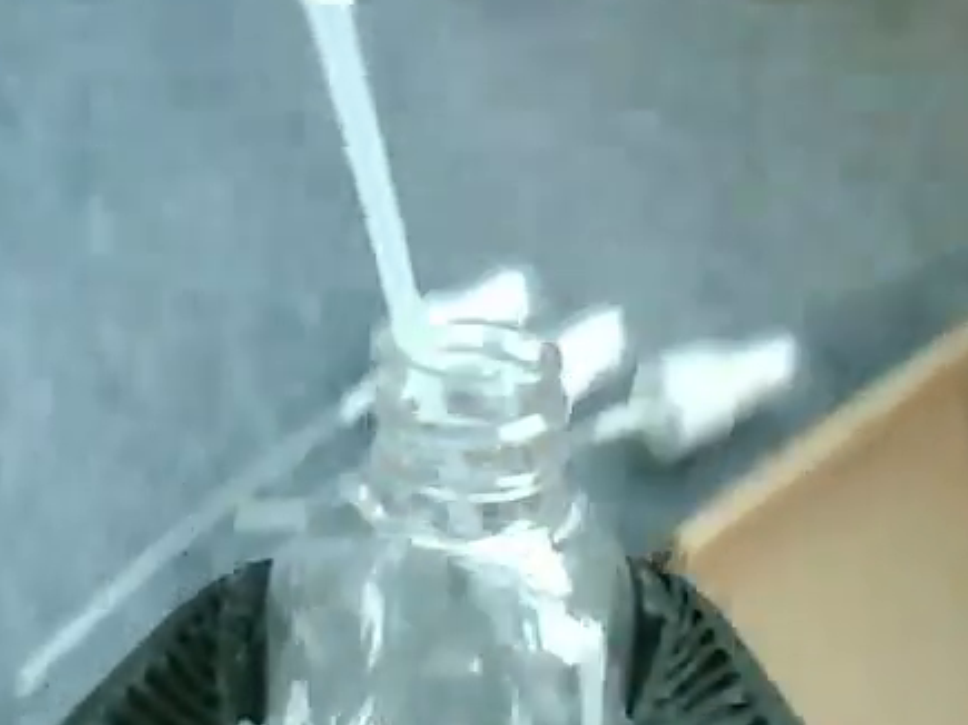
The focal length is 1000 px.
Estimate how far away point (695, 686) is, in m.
0.10
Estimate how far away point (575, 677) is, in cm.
10.0
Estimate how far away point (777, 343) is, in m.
0.26
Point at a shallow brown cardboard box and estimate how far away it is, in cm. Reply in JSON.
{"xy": [960, 634], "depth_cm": 24.3}
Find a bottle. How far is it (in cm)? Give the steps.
Pixel: (450, 597)
Endpoints: (269, 617), (626, 648)
Size in the image = sqrt((626 - 269)^2 + (648 - 617)^2) = 358 px
Physical size: about 3.8 cm
Depth = focal length * physical size / size in the image = 1000 * 3.8 / 358 = 10.6 cm
